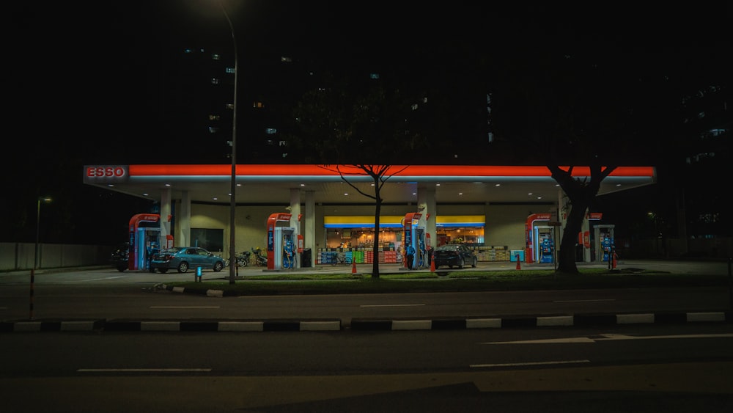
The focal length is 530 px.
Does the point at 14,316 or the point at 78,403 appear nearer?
the point at 78,403

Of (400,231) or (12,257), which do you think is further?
(400,231)

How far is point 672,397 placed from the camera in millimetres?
5227

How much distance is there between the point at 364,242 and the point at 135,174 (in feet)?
66.3

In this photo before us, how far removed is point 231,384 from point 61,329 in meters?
5.44

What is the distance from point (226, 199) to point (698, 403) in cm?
3845

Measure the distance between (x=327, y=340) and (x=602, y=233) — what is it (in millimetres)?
31682

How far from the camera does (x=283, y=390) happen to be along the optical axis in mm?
5609

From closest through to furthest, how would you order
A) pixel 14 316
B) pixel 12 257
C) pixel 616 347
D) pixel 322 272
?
pixel 616 347 → pixel 14 316 → pixel 322 272 → pixel 12 257

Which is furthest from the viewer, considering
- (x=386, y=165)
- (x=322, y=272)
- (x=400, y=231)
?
(x=400, y=231)

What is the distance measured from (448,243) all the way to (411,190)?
10.9m

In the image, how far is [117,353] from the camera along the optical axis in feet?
24.8

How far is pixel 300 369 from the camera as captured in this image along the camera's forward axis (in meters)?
6.60

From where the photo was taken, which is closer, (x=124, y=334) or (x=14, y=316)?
(x=124, y=334)

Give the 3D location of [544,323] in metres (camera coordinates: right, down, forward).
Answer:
(3.25, 2.13, 9.59)

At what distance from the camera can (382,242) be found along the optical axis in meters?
44.0

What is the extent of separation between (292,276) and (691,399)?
19.8 meters

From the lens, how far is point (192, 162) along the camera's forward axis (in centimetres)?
3316

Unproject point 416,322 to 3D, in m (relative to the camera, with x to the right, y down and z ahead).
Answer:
(0.91, 2.09, 9.51)

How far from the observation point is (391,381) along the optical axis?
19.5 ft

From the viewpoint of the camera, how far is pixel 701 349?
24.3 ft

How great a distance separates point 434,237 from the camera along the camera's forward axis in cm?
3297

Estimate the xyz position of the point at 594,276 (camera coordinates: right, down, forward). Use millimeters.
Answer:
(9167, 2805, 21234)
